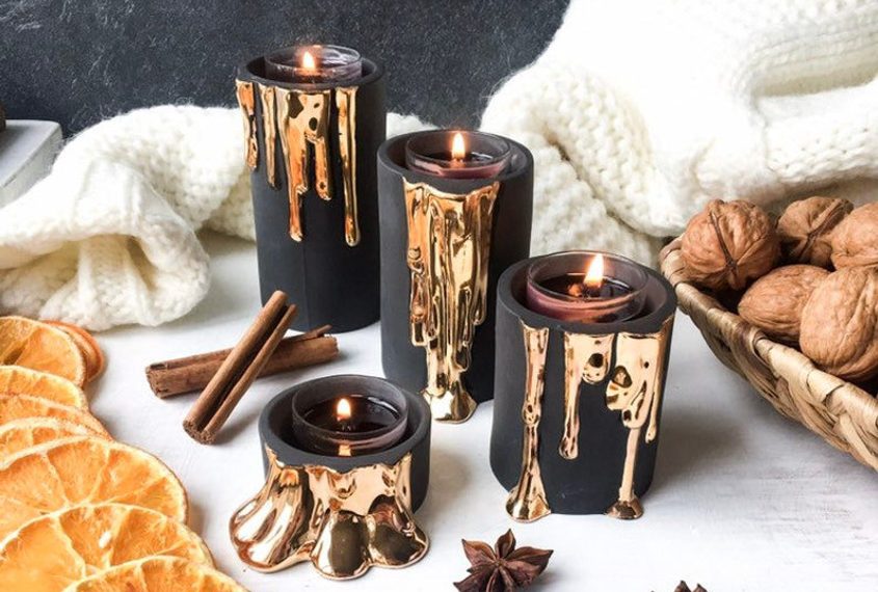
| grip width for the wide black candle holder at (x=447, y=273) | 0.05 m |
| width of the walnut at (x=729, y=245) | 0.03 m |
| distance the glass candle votive at (x=586, y=287) to the star anise pod at (x=502, y=565) | 0.10 m |
| real-world larger the cinnamon stick at (x=211, y=362)/the glass candle votive at (x=586, y=287) | The cinnamon stick |
| larger by longest dimension, the wide black candle holder at (x=447, y=273) vs the star anise pod at (x=502, y=565) | The wide black candle holder |
| est. distance the cinnamon stick at (x=211, y=362) to the wide black candle holder at (x=447, y=273) | 0.10 m |
